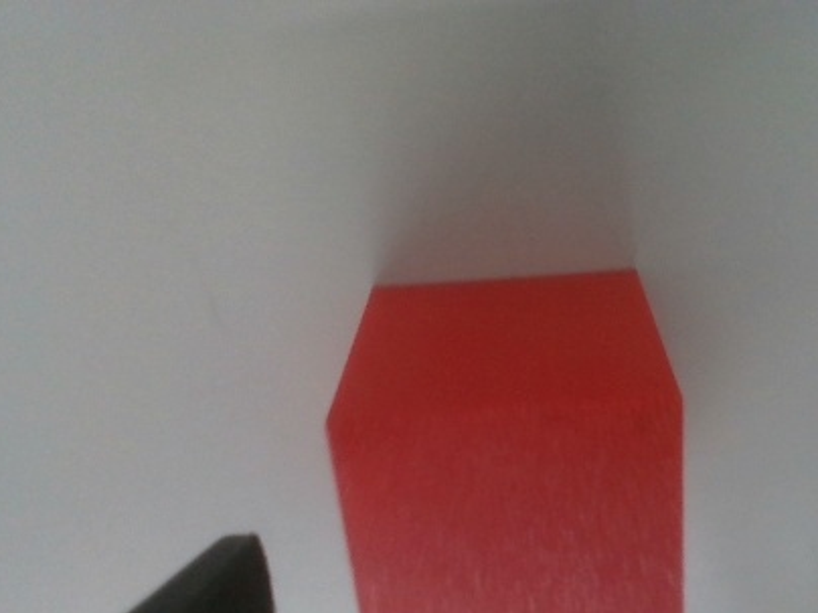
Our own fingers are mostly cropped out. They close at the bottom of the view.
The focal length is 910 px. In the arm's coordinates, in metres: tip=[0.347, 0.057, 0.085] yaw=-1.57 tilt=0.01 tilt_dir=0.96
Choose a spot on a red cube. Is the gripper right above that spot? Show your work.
Red cube: at (511, 482)
Where the gripper would land: (563, 550)
Error right in the picture: about -0.006 m
Error up in the picture: about 0.011 m
Picture right, in the arm's axes = (cos(yaw), sin(yaw)) = (cos(-1.57), sin(-1.57)) = (0.001, -1.000)
Picture up, in the arm's axes = (-sin(yaw), cos(yaw)) = (1.000, 0.001)
Move = error right * picture right + error up * picture up = -0.006 * (0.001, -1.000) + 0.011 * (1.000, 0.001) = (0.011, 0.006) m
Goal = tip + move = (0.347, 0.057) + (0.011, 0.006) = (0.358, 0.063) m
Distance to move = sqrt(0.011^2 + 0.006^2) = 0.013 m
Lined up (within 0.02 m)? 0.013 < 0.02, so yes
